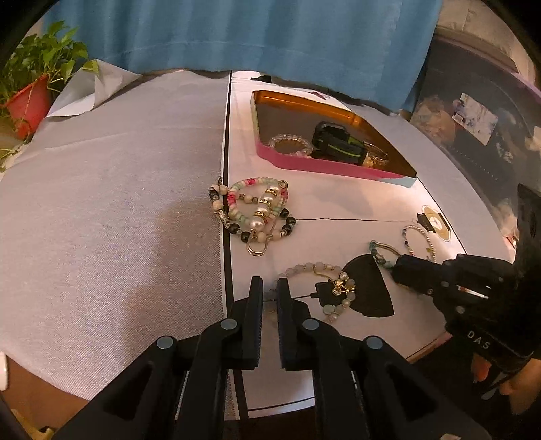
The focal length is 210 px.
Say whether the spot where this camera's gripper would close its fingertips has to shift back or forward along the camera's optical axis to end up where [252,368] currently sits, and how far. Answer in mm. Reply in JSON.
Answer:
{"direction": "back", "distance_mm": 64}

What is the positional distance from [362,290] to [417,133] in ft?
2.29

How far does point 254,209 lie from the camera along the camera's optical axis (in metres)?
0.16

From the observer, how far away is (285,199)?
174 millimetres

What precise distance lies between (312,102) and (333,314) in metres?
0.42

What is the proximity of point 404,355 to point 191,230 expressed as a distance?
7.50 inches

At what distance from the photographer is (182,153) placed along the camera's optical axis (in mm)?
207

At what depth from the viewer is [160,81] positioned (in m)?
0.41

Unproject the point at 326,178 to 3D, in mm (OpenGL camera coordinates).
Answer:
(64, 57, -221)

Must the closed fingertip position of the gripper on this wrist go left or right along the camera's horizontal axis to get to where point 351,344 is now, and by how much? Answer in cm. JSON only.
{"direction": "right", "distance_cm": 3.3}

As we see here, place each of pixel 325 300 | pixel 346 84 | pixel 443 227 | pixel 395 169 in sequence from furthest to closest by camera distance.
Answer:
pixel 346 84 → pixel 395 169 → pixel 443 227 → pixel 325 300

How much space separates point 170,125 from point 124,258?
0.698 feet

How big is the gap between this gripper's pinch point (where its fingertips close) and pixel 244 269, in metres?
0.02

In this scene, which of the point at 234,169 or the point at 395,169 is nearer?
the point at 234,169

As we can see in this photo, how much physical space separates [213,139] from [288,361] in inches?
9.63

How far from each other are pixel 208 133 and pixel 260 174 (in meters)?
0.11

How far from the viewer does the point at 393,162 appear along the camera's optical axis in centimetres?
29.8

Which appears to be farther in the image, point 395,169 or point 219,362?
point 395,169

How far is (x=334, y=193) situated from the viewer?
207 mm

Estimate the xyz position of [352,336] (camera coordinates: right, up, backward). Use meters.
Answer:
(0.056, -0.072, -0.119)

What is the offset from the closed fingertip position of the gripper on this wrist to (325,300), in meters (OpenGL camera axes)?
(0.039, -0.014, -0.003)

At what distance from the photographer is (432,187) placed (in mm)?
294

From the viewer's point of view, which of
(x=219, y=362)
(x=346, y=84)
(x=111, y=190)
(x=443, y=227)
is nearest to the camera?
(x=219, y=362)

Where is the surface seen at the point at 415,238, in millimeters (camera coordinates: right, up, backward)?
(165, -10, -193)

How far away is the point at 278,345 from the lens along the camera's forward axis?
0.11 meters

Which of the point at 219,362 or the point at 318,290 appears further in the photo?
the point at 318,290

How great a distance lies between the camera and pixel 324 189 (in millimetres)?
208
